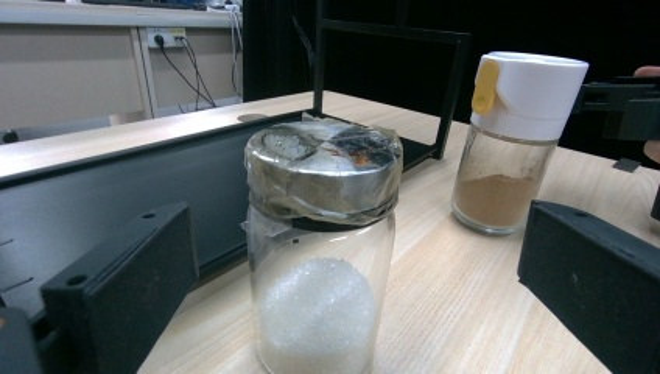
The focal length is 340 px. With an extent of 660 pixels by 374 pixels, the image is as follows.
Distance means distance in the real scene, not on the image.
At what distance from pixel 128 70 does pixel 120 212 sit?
1.48 metres

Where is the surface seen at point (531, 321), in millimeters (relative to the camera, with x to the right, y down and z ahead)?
(110, 73, 183)

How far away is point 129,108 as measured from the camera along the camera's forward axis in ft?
4.91

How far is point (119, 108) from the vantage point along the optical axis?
1461mm

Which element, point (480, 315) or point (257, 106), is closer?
point (480, 315)

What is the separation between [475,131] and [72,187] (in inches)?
12.19

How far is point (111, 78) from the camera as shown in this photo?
1.39 metres

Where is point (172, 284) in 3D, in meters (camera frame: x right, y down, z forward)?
(-0.036, 0.022, 0.077)

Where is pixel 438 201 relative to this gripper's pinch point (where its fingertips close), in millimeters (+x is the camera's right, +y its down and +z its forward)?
(85, 5, 184)

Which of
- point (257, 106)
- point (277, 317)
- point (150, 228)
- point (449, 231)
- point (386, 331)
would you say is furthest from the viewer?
point (257, 106)

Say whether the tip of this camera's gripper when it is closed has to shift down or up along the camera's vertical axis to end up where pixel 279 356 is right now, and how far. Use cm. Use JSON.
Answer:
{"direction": "down", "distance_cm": 5.9}

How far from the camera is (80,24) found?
123.8 cm

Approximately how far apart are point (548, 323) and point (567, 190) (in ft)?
0.66

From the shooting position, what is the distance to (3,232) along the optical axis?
216mm

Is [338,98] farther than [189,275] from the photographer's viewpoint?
Yes

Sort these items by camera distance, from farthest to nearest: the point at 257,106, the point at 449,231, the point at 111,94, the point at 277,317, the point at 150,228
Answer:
the point at 111,94, the point at 257,106, the point at 449,231, the point at 277,317, the point at 150,228

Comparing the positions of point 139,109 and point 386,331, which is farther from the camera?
point 139,109

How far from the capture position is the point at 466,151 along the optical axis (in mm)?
239

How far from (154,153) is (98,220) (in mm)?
116

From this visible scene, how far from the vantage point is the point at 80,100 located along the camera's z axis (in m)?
1.33

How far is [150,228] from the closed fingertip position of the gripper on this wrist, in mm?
63

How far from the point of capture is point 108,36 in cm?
133.0

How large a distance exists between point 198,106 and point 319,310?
6.022 feet

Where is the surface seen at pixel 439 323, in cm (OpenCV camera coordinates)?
(5.8, 7.2, 17.9)

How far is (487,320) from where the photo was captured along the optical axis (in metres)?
0.18

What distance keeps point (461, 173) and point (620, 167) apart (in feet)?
0.93

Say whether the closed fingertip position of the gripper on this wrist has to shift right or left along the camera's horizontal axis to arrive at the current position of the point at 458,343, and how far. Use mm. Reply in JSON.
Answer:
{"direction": "right", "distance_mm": 54}
